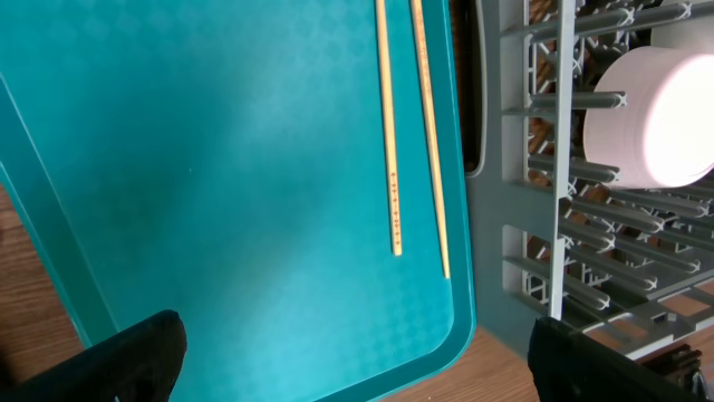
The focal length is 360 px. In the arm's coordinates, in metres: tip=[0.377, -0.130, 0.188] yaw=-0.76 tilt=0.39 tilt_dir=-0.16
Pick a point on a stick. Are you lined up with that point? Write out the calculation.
Stick: pixel (425, 101)
Spot straight below the gripper: (274, 189)
Error right in the image ≈ 0.120 m
Error up in the image ≈ 0.066 m
Image right, in the arm's axes = (cos(yaw), sin(yaw)) = (cos(-0.76), sin(-0.76)) = (0.725, -0.689)
Image up, in the arm's axes = (-sin(yaw), cos(yaw)) = (0.689, 0.725)
Move = error right × image right + error up × image up = 0.120 × (0.725, -0.689) + 0.066 × (0.689, 0.725) = (0.132, -0.035) m
Target = tip + move = (0.377, -0.130) + (0.132, -0.035) = (0.509, -0.165) m
Distance to move = √(0.132² + (-0.035)²) = 0.137 m
Lined up (within 0.02 m)? 0.137 ≥ 0.02, so no
